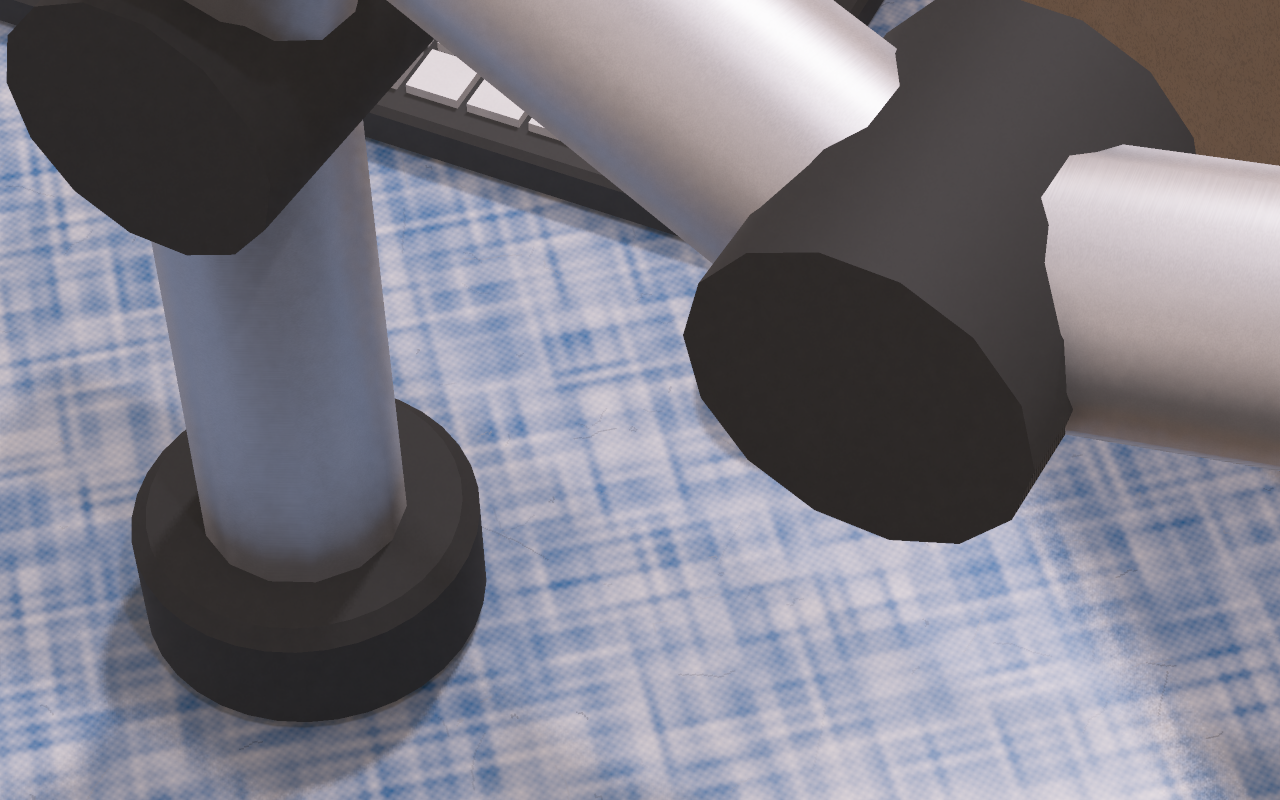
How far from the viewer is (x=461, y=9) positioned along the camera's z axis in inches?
22.31

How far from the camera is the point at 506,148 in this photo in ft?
2.931

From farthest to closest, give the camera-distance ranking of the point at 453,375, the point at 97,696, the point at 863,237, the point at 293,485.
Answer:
1. the point at 453,375
2. the point at 97,696
3. the point at 293,485
4. the point at 863,237

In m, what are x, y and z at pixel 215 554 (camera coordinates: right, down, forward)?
(-0.100, 0.036, 0.772)

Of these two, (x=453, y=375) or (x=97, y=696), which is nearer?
(x=97, y=696)

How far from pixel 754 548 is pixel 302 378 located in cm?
14.9

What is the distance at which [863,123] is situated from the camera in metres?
0.537

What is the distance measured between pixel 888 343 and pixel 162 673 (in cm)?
32.3

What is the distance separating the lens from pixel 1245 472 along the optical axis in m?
0.828

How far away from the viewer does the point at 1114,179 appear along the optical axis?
0.526m

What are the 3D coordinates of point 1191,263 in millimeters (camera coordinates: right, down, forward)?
(87, -21, 514)

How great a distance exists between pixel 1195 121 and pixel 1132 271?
1.017 feet

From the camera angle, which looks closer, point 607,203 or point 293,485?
point 293,485

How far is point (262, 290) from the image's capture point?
0.692 meters

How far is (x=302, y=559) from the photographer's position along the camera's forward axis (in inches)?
29.89

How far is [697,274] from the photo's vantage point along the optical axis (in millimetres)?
878

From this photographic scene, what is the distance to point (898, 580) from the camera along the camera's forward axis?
2.647 ft

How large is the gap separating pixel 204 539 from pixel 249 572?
0.051 ft

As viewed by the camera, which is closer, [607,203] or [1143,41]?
[1143,41]

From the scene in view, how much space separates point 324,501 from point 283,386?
1.64 inches

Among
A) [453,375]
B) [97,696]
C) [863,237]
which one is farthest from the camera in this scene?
[453,375]

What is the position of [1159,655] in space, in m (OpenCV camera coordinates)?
(0.125, 0.062, 0.790)

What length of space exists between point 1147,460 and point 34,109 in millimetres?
312
